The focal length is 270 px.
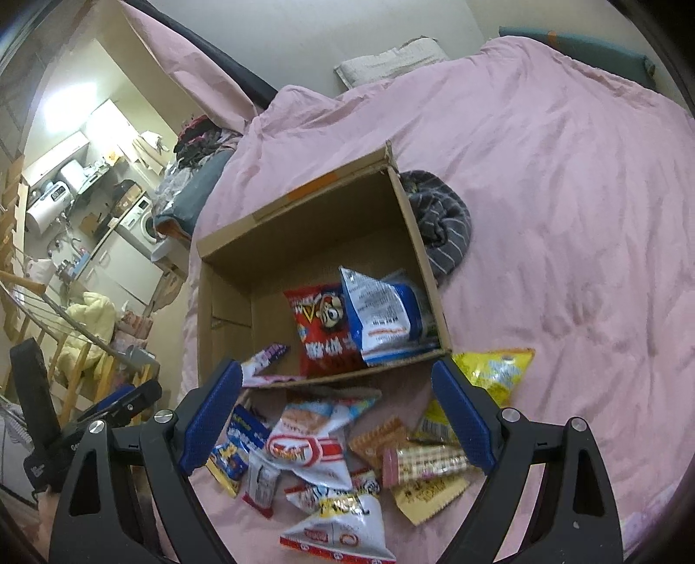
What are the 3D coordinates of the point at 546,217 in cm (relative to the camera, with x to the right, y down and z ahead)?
(26.8, -9.1, 25.6)

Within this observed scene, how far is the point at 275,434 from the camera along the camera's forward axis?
22.5 cm

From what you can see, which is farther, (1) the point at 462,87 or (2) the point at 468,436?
(1) the point at 462,87

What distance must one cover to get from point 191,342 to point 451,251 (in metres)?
0.486

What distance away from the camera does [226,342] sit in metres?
0.342

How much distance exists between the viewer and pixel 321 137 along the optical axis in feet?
2.642

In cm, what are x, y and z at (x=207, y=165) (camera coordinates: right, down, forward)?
(-41.4, -39.4, 72.1)

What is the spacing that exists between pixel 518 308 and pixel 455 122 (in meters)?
0.482

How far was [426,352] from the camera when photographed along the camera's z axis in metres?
0.227

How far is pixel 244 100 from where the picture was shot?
900 mm

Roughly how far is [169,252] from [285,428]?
37.87 inches

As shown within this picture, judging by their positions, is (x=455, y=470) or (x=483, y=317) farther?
(x=483, y=317)

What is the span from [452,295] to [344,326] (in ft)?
0.422

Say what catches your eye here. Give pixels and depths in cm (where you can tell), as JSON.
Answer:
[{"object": "red snack bag", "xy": [324, 330], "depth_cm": 29.3}, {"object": "yellow bag", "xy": [495, 369], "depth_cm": 17.9}, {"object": "blue tiger bag", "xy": [235, 447], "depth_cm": 25.8}, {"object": "grey striped cloth", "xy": [443, 221], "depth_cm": 30.1}, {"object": "blue-and-white bag", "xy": [382, 317], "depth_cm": 23.8}, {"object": "pink duvet", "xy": [565, 217]}]

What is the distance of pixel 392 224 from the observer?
32.8cm

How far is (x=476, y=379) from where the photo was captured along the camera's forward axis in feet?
0.593

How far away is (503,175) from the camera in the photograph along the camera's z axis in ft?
1.078
